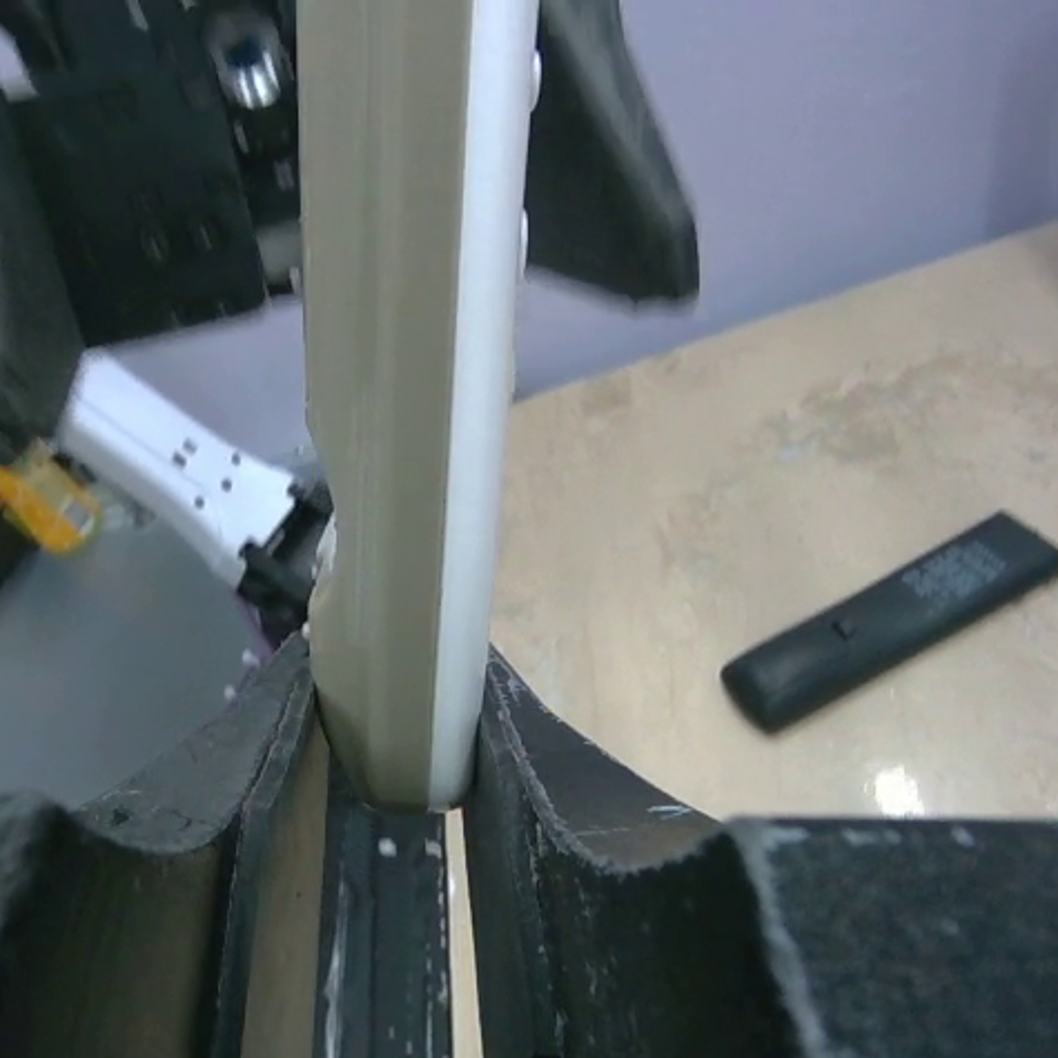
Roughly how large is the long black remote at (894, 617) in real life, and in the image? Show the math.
Actual size ≈ 18.1 cm
Endpoints: (737, 705), (1039, 537)
Size in the image = √((1039 - 737)² + (705 - 537)²) = 346 px
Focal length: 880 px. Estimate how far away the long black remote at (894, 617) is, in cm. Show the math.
Depth = focal length × actual size / size in the image = 880 × 18.1 / 346 = 46.0 cm
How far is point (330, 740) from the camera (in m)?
0.114
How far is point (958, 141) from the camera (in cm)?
62.8
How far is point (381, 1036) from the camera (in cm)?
43.7
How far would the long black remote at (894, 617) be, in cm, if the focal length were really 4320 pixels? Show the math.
Depth = focal length × actual size / size in the image = 4320 × 18.1 / 346 = 226.0 cm
